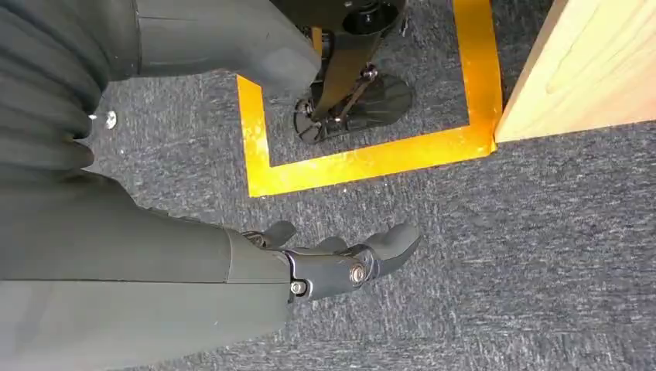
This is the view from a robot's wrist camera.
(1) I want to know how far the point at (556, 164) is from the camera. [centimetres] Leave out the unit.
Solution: 57.5
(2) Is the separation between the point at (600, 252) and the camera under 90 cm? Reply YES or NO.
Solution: YES.
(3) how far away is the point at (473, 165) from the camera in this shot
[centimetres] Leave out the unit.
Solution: 61.9
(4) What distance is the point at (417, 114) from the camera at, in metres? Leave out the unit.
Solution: 0.657
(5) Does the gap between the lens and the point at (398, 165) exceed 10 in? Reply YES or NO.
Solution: YES.
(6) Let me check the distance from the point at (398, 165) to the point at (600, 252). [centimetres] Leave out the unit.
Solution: 36.7
